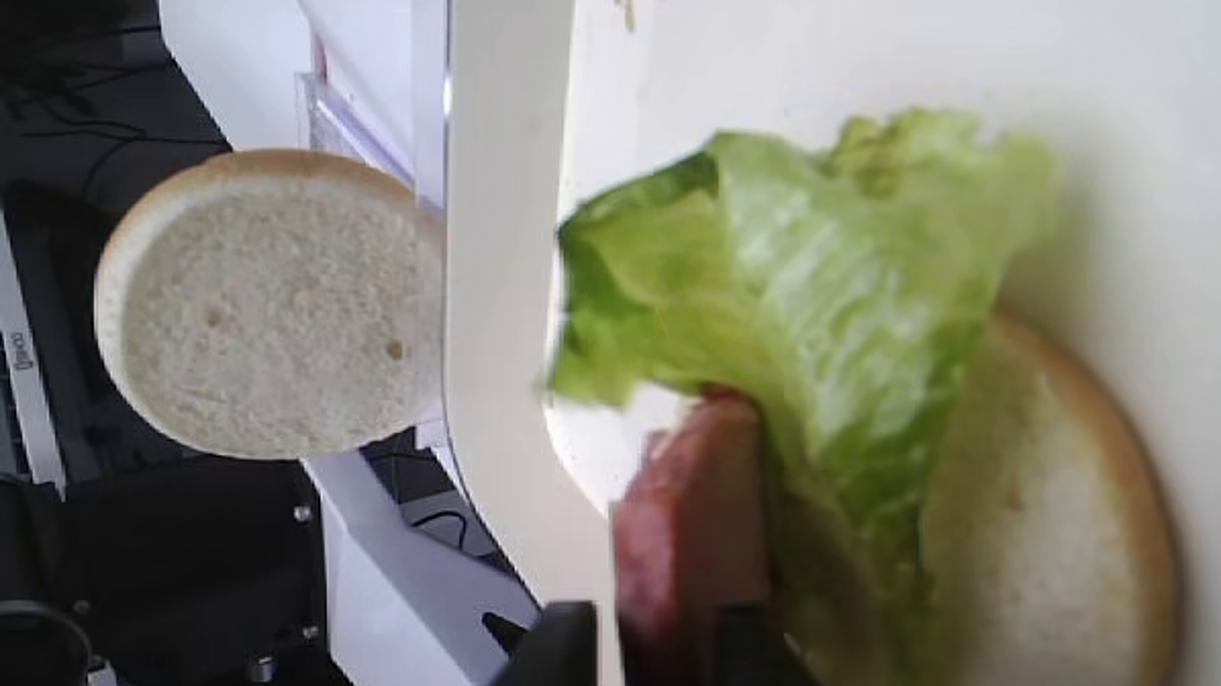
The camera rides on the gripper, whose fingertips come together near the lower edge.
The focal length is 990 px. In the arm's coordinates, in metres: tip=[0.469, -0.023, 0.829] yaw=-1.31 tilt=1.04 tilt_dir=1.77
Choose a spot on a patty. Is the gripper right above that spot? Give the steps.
Patty: pixel (685, 540)
Spot straight below the gripper: (657, 682)
Error right in the picture ≈ 0.004 m
Error up in the picture ≈ 0.021 m
Picture right, in the arm's axes = (cos(yaw), sin(yaw)) = (cos(-1.31), sin(-1.31)) = (0.258, -0.966)
Picture up, in the arm's axes = (-sin(yaw), cos(yaw)) = (0.966, 0.258)
Move = error right × picture right + error up × picture up = 0.004 × (0.258, -0.966) + 0.021 × (0.966, 0.258) = (0.021, 0.002) m
Target = tip + move = (0.469, -0.023) + (0.021, 0.002) = (0.490, -0.021) m
Distance to move = √(0.021² + 0.002²) = 0.021 m
Lined up (within 0.02 m)? 0.021 ≥ 0.02, so no
